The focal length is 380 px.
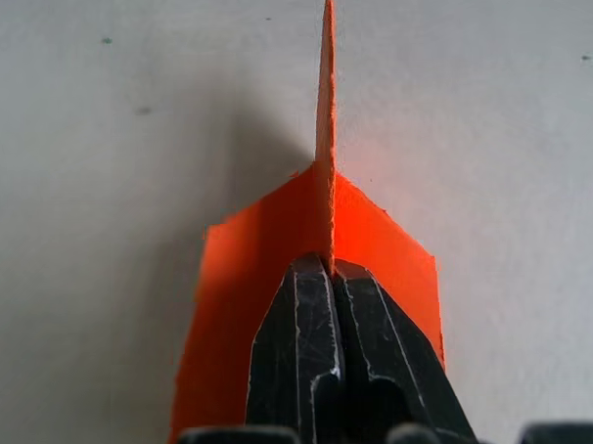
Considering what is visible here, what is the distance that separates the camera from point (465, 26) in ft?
0.546

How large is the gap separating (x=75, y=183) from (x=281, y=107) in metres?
0.077

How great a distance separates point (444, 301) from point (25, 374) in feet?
0.411

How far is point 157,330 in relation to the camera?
111 mm

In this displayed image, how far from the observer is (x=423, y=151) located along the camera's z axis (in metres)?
0.144

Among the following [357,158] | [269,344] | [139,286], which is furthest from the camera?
[357,158]

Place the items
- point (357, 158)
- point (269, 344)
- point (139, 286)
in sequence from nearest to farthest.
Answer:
point (269, 344), point (139, 286), point (357, 158)

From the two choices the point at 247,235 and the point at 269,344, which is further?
the point at 247,235

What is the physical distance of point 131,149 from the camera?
13.4 centimetres

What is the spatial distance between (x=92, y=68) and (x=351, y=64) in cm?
10.1

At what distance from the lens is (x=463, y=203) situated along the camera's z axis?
0.449ft

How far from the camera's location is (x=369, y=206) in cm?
13.3

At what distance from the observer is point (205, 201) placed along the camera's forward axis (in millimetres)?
128

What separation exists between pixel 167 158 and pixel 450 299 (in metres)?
0.106

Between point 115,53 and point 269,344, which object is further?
point 115,53

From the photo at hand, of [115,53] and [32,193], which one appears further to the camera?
[115,53]

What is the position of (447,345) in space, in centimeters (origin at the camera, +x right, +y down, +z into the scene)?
(4.7, 3.8, 11.7)

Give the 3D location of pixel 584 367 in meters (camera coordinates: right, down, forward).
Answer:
(0.090, 0.046, 0.118)

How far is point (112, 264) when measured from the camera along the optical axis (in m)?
0.119

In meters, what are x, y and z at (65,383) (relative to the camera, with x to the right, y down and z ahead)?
(-0.064, 0.045, 0.106)

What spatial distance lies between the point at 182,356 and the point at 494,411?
0.303ft

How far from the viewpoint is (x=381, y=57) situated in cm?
15.8

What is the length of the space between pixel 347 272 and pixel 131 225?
3.09 inches
